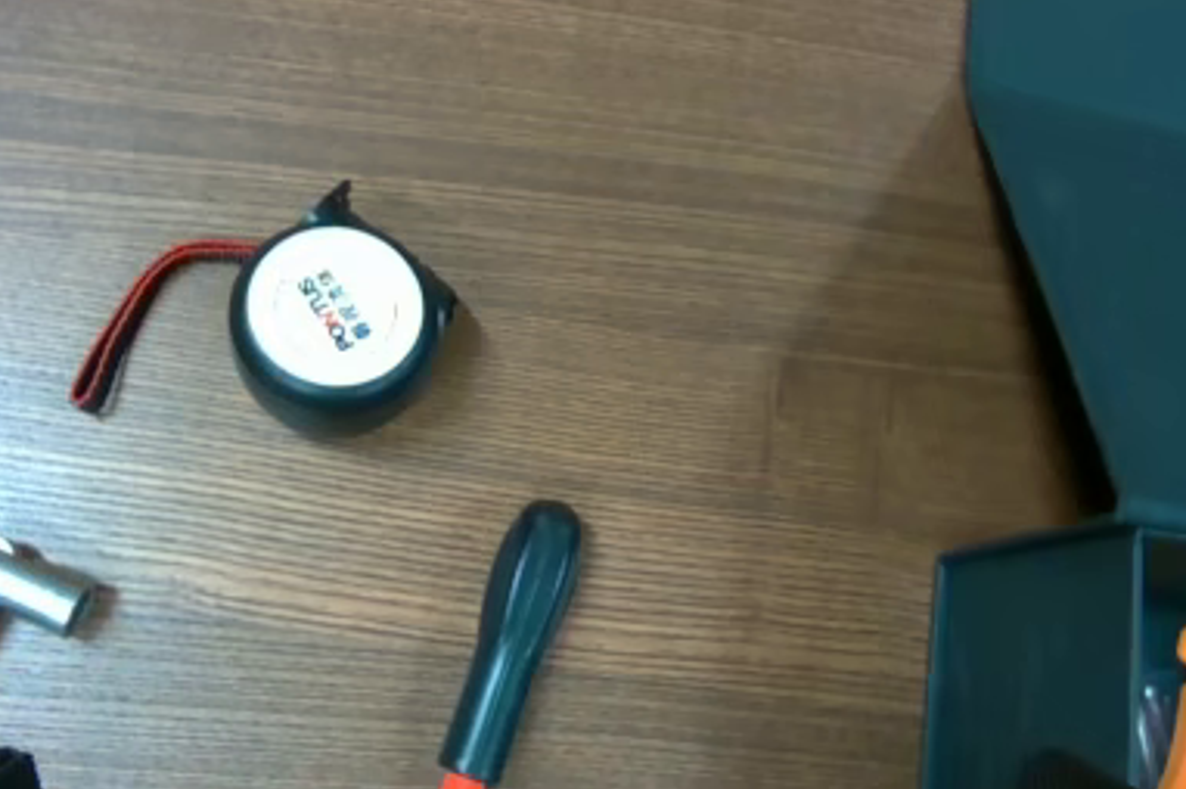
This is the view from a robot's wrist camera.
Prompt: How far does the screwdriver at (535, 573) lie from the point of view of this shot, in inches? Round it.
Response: It's 11 inches away.

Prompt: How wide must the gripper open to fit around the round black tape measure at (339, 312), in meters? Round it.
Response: Close to 0.05 meters.

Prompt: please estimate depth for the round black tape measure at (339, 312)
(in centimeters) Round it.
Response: Maybe 26 centimeters.

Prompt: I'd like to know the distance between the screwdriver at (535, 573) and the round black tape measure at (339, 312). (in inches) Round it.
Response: About 3 inches apart.

